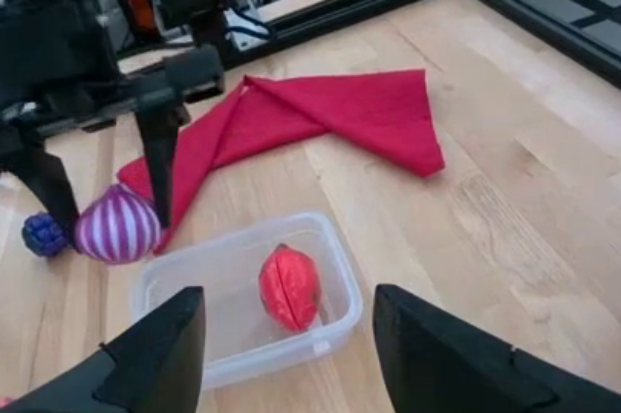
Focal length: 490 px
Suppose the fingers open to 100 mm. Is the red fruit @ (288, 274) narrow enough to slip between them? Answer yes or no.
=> yes
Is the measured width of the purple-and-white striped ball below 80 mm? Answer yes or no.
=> yes
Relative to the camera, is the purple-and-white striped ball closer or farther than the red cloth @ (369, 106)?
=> closer
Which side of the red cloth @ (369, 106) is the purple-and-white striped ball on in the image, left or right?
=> left
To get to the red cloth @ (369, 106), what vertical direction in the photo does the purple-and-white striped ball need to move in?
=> up
